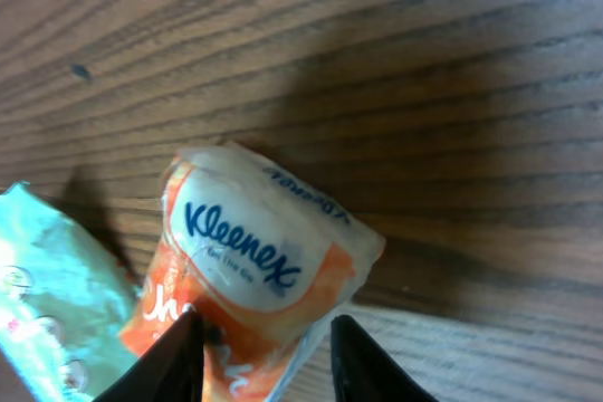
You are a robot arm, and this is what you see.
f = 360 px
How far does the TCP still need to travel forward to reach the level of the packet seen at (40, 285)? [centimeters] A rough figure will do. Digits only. 2
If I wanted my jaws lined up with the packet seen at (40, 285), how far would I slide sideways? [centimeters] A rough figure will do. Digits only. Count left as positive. +8
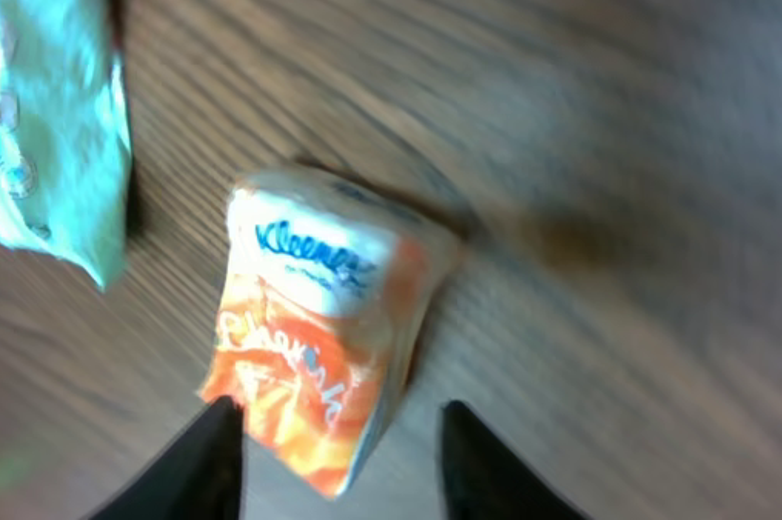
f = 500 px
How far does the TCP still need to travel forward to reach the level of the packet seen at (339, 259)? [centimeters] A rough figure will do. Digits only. 2
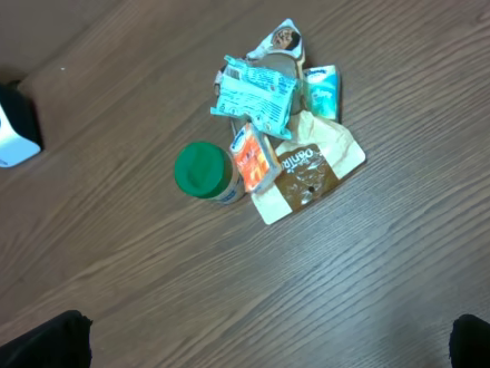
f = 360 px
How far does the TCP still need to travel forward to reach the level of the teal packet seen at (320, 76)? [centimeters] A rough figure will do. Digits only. 40
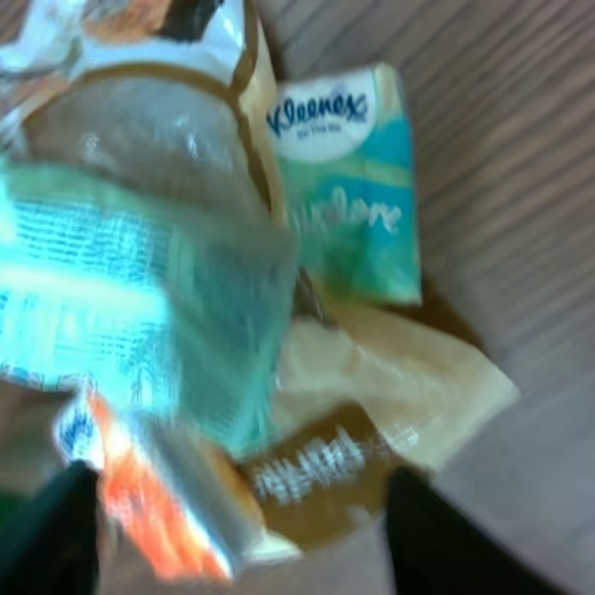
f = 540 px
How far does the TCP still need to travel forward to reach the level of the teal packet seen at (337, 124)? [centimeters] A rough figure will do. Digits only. 9
